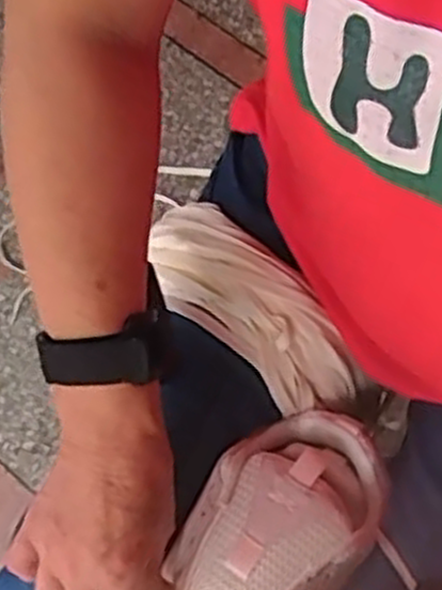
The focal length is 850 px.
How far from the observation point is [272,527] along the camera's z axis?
471 millimetres

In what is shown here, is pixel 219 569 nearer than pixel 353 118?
No

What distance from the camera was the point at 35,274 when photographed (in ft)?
1.356

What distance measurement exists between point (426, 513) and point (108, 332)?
0.691ft

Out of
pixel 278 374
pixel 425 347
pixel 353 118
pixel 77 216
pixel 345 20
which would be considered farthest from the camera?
pixel 278 374

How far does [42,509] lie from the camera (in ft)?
1.473

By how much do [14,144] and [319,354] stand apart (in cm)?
22.5

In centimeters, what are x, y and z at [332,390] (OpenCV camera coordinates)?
(7.1, 6.1, 54.1)

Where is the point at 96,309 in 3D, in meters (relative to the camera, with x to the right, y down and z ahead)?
(-0.060, 0.007, 0.413)

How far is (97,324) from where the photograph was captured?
41.6cm

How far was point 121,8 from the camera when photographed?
36.7 cm

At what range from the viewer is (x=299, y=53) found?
31.1cm

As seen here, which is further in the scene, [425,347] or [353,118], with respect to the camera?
[425,347]

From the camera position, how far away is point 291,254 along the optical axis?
521 mm

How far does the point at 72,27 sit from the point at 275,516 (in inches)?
10.93

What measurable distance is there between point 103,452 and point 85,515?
0.034m

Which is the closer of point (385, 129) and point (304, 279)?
point (385, 129)

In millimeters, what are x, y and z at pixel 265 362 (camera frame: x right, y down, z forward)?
(27, 41, 515)

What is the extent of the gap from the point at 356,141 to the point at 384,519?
253mm

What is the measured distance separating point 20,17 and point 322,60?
5.96 inches

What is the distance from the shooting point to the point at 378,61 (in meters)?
0.286

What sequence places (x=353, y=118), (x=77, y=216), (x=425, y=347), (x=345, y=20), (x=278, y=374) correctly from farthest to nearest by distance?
(x=278, y=374), (x=425, y=347), (x=77, y=216), (x=353, y=118), (x=345, y=20)

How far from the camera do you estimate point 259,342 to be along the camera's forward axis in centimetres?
51.8
